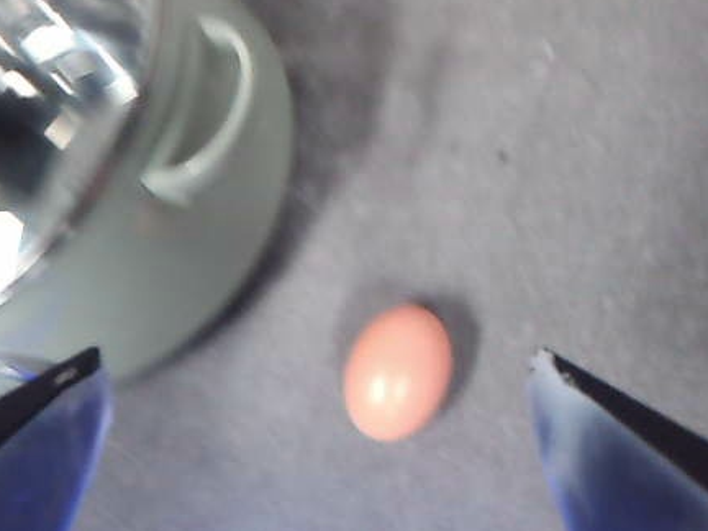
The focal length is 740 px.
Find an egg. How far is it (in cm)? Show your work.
Location: (399, 364)
Edge pixels: (397, 307), (397, 438)
Span in pixels = 438 - 307 = 131 px
True span ≈ 5.6 cm
Depth = focal length × true span / span in pixels = 740 × 5.6 / 131 = 31.6 cm
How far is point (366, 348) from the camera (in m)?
0.321
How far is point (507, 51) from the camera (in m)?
0.368
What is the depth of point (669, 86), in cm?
33.0
